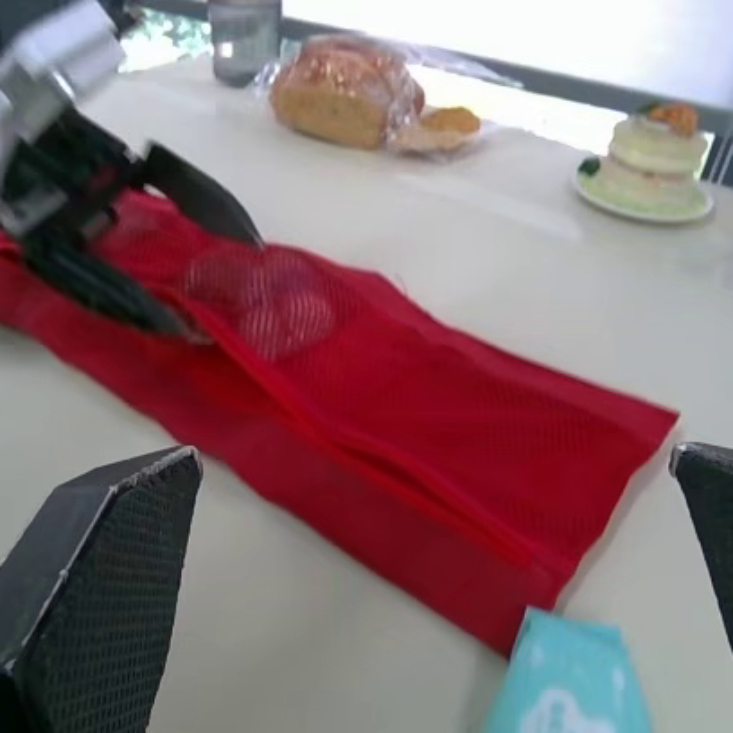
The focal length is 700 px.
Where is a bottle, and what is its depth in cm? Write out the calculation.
Pixel: (245, 26)
Opposite edges: (212, 43), (279, 43)
Apparent size = 279 - 212 = 67 px
True size ≈ 7.1 cm
Depth = focal length · true size / apparent size = 700 · 7.1 / 67 = 74.2 cm
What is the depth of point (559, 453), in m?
0.33
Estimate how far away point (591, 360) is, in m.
0.40
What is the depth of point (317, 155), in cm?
63.0
